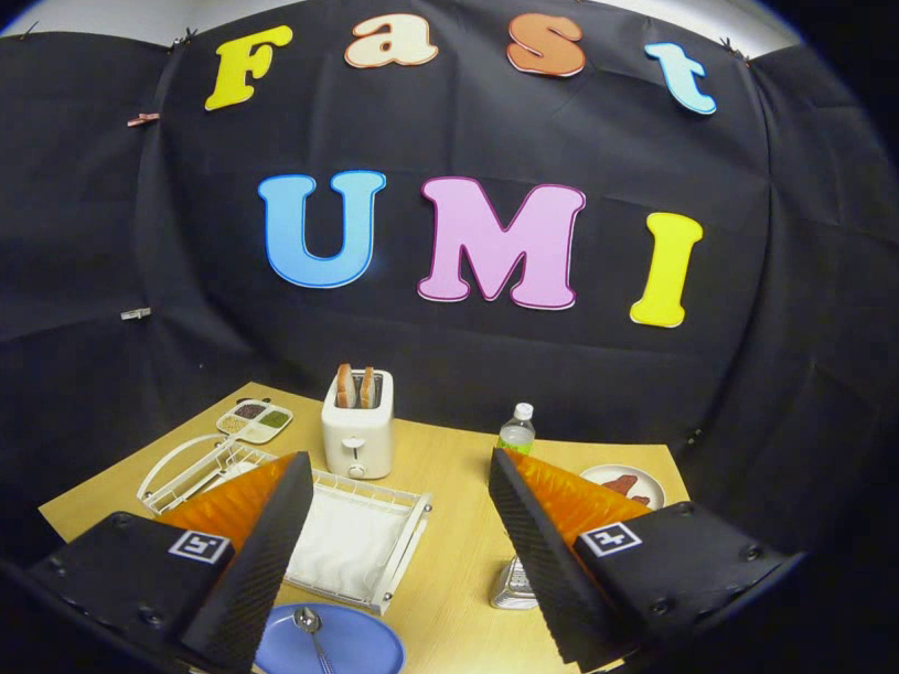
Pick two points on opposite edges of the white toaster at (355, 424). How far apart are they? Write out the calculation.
Actual size ≈ 11.3 cm
Endpoints: (322, 424), (391, 424)
Size in the image = 391 − 322 = 69 px
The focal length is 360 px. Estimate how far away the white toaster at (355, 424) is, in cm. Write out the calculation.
Depth = focal length × actual size / size in the image = 360 × 11.3 / 69 = 59.0 cm
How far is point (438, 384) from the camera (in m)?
0.86
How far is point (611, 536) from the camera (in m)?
0.06
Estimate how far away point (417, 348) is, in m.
0.84
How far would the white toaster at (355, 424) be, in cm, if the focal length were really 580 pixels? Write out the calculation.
Depth = focal length × actual size / size in the image = 580 × 11.3 / 69 = 95.0 cm
